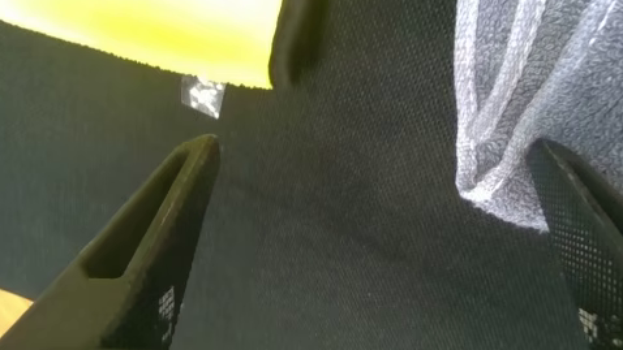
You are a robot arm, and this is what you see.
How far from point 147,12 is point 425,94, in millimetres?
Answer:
103
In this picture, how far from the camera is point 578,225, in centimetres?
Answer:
8.6
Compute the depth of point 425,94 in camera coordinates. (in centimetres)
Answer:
14.7
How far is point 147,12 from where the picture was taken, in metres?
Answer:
0.153
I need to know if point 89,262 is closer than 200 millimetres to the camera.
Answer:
Yep.
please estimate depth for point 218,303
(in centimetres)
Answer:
21.9
